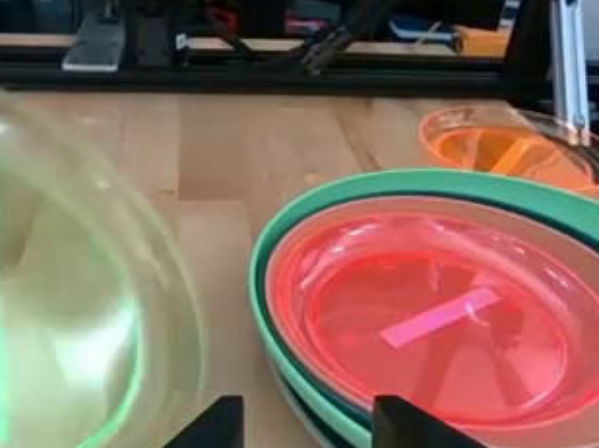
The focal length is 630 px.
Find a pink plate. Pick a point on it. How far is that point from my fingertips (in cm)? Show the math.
Where the fingertips would meet: at (306, 421), depth ≈ 11.0 cm
Pink plate: at (446, 320), depth ≈ 33.0 cm
Ahead = object depth − fingertip depth = 33.0 − 11.0 = 22.0 cm
Right of the fingertips ≈ 9.5 cm
Down from the fingertips ≈ -1.4 cm
Straight-line distance = √(ahead² + right² + down²) = √(22.0² + 9.5² + (-1.4)²) = 24.0 cm
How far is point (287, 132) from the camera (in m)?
0.552
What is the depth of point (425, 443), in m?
0.085
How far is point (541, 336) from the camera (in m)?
0.316
